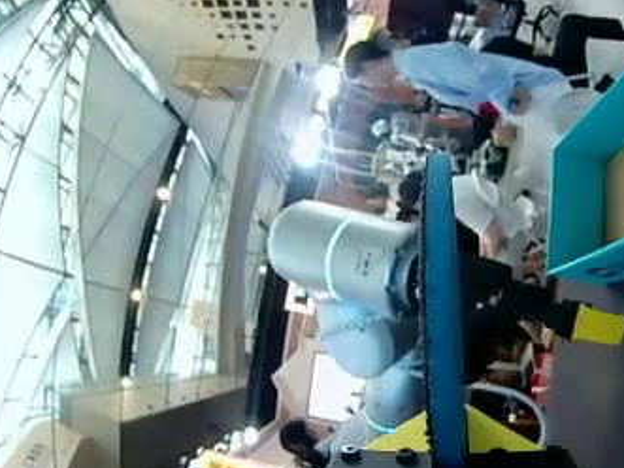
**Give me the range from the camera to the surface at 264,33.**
About 6.397 meters

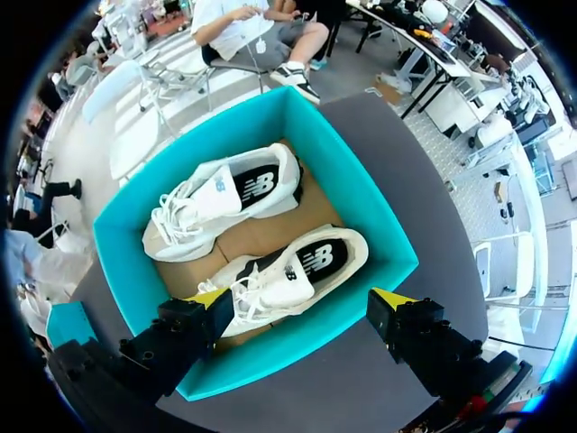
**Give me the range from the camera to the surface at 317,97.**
About 0.752 meters

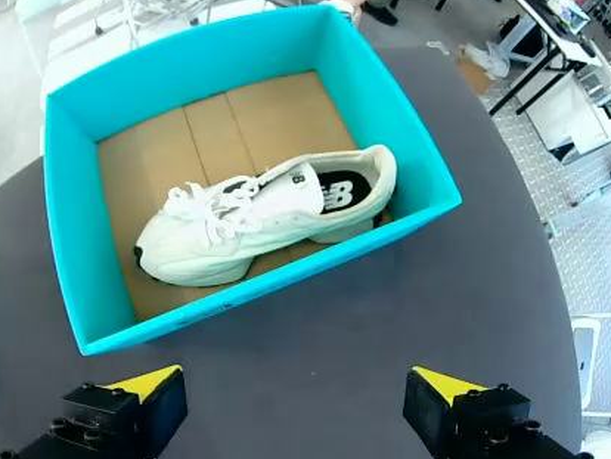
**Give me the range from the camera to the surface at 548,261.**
About 0.444 meters

